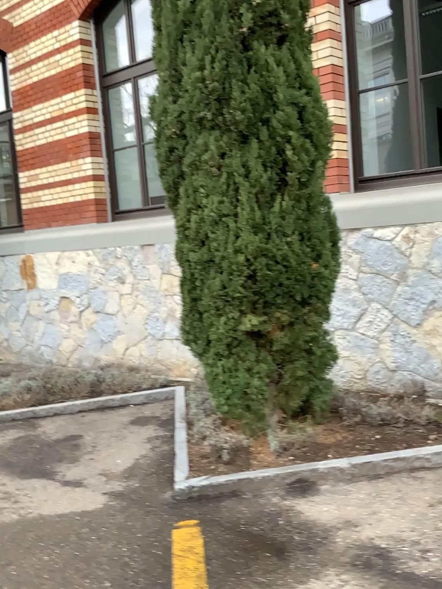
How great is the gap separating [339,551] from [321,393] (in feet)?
4.61

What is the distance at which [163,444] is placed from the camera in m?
4.57

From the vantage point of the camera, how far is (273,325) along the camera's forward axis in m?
3.92

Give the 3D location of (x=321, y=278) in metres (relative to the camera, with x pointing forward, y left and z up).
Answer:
(3.99, -0.63, 0.10)

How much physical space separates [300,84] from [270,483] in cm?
234

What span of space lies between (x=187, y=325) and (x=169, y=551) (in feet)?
4.89

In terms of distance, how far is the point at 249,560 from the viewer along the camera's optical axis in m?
2.90

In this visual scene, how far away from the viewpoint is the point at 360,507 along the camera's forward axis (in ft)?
10.8

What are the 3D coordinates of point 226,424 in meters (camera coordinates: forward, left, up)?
(4.15, -0.03, -0.83)

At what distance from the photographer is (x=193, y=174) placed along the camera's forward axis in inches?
149

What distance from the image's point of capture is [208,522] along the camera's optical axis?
130 inches

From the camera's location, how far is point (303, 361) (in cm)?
405

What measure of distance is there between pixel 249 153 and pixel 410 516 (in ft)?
6.90

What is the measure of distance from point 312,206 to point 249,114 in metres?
0.69

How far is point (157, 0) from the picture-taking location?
11.9ft

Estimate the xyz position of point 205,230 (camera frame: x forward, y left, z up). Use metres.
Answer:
(3.81, 0.09, 0.39)

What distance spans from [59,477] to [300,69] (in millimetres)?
2985

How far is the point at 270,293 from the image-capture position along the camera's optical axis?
3822 mm
